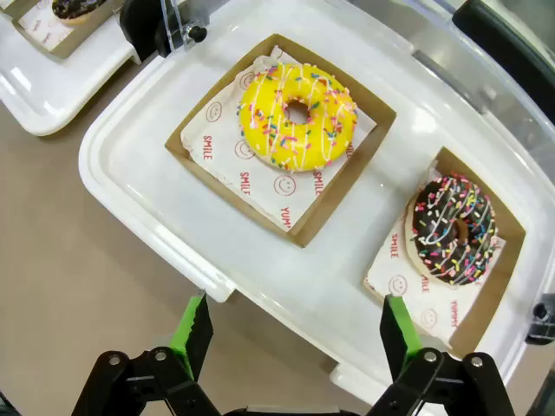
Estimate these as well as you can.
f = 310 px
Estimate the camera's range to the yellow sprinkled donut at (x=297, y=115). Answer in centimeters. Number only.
25.1

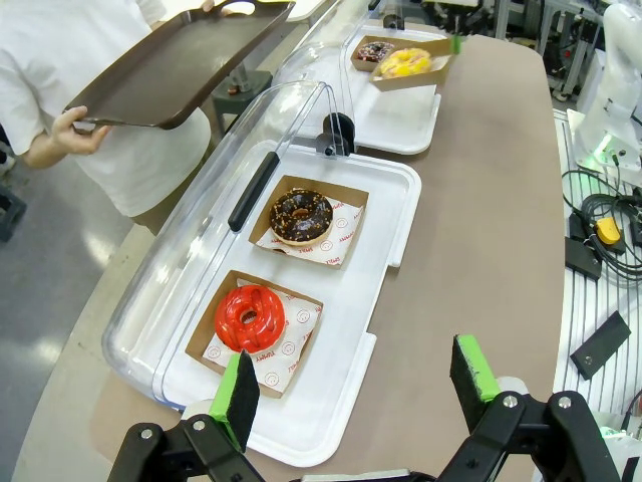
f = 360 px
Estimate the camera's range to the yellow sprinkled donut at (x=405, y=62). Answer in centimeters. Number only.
56.8

